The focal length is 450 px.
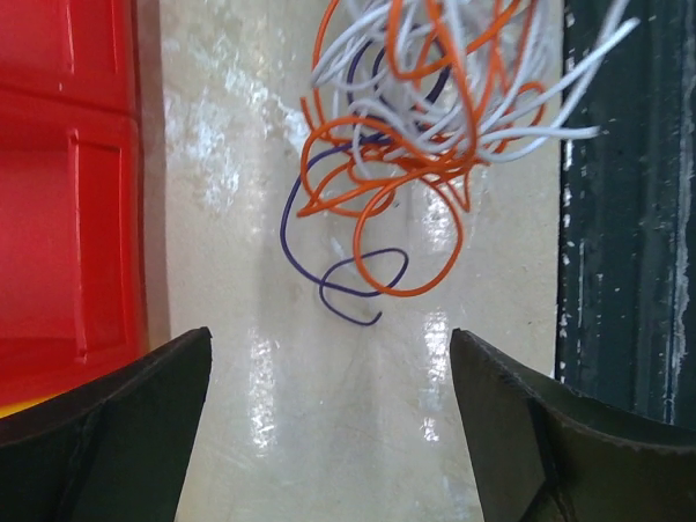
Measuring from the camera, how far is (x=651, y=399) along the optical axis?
0.807 feet

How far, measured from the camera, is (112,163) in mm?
203

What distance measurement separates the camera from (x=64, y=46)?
0.618 ft

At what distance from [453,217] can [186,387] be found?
16.6 cm

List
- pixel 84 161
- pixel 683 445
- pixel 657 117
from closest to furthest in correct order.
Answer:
pixel 683 445
pixel 84 161
pixel 657 117

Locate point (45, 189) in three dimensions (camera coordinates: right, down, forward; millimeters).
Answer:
(-158, -37, 235)

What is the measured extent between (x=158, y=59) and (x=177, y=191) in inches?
2.70

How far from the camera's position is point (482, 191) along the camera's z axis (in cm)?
24.2

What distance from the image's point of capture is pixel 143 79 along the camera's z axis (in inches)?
9.28

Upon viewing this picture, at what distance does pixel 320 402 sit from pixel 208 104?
0.170 metres

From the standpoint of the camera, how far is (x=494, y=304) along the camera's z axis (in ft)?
0.807

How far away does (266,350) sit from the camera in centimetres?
24.5

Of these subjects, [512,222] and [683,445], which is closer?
[683,445]

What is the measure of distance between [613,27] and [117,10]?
244mm

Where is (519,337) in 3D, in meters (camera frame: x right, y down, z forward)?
(0.095, 0.042, 0.247)

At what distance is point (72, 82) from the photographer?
0.187m

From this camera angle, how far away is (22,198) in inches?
9.27

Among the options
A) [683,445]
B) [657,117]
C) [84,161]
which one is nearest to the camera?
[683,445]

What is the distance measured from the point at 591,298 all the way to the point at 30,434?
25.3cm

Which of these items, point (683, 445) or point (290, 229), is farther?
point (290, 229)

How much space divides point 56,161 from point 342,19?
16.7 cm

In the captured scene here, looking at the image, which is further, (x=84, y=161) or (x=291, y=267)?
(x=291, y=267)

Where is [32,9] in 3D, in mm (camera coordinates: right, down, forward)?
(-133, -106, 191)
